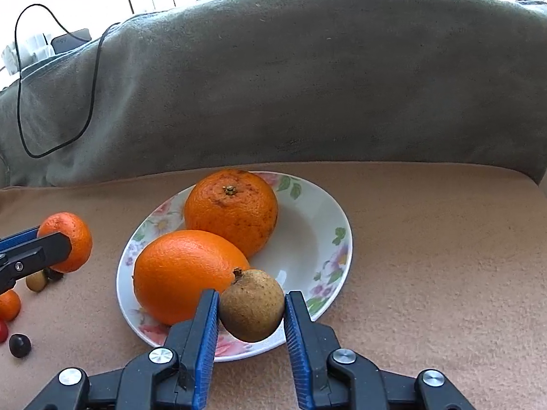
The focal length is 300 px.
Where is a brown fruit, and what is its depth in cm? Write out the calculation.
Pixel: (252, 311)
Edges: (232, 335), (270, 276)
Span in the image = √((270 − 232)² + (335 − 276)²) = 70 px
Actual span ≈ 2.8 cm
Depth = focal length × actual span / span in the image = 300 × 2.8 / 70 = 12.0 cm
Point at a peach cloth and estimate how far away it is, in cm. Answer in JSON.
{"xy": [441, 305], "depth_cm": 17.2}
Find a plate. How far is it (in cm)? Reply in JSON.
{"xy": [320, 232], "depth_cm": 22.2}
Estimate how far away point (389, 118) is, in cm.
24.3
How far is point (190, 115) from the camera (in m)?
0.28
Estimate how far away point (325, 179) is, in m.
0.28
